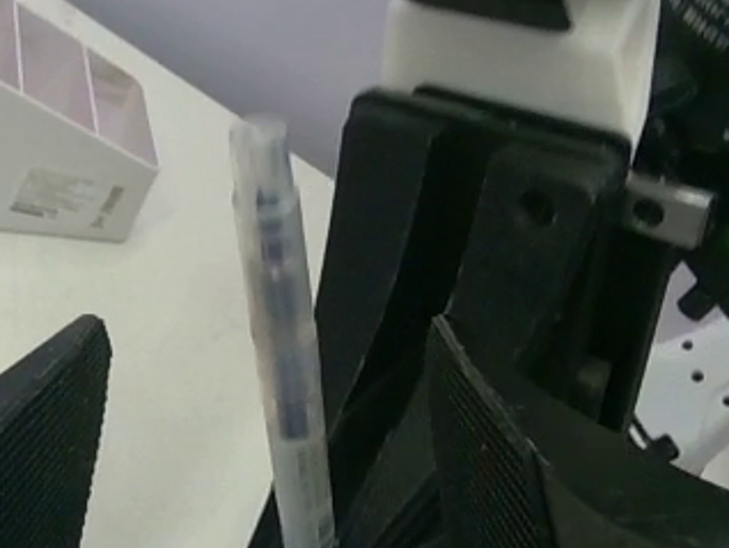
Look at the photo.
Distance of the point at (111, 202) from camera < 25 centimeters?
No.

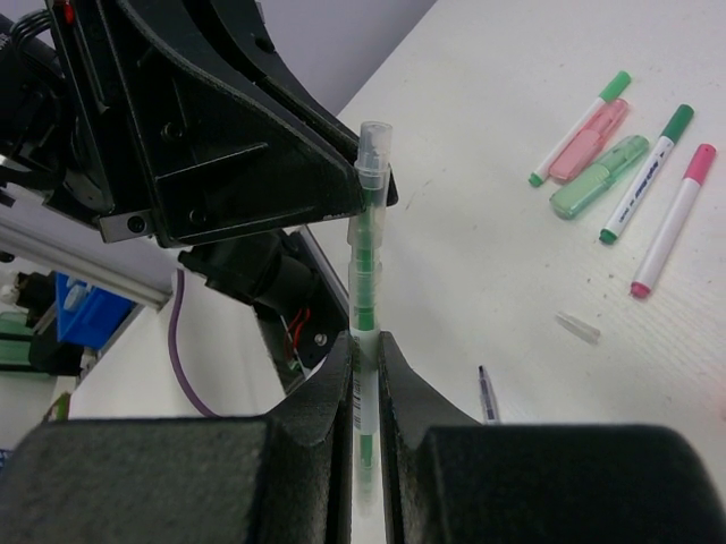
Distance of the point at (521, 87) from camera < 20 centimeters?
No.

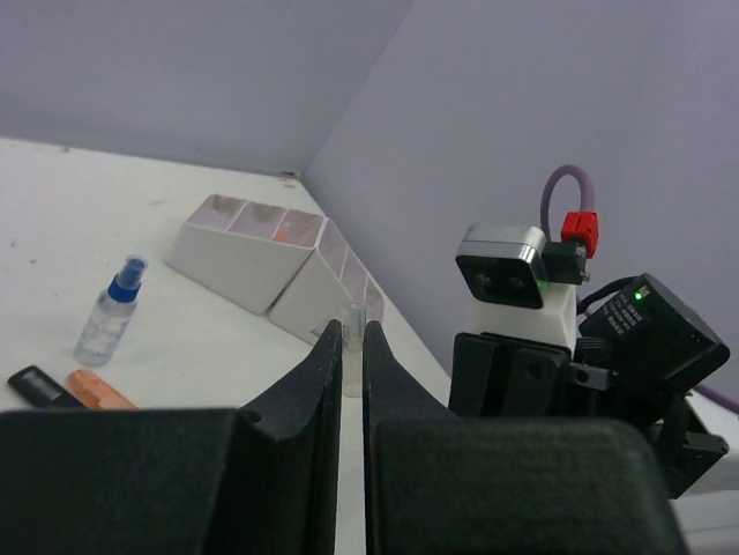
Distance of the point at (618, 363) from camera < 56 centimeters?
Yes.

